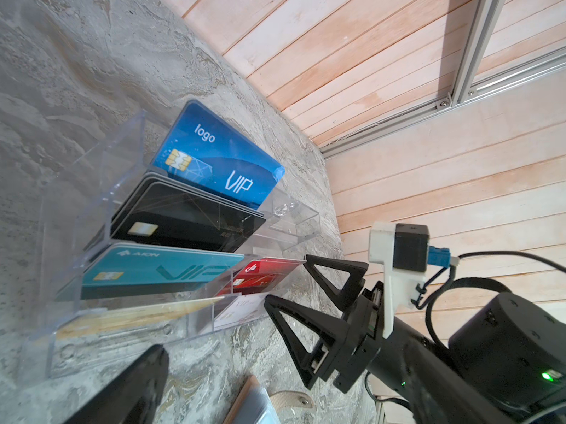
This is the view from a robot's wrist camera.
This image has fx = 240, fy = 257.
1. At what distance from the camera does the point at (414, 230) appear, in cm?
19.3
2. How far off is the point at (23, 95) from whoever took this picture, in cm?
14.4
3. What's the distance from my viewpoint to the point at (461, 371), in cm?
18.7
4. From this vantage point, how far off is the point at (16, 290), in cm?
12.2
